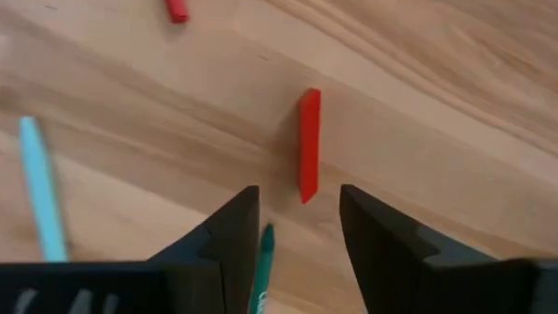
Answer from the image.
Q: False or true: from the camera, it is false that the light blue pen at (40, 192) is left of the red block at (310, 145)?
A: False
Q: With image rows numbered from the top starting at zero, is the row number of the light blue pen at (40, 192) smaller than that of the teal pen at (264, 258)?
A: Yes
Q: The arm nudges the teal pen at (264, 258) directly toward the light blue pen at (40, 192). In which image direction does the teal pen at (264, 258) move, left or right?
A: Left
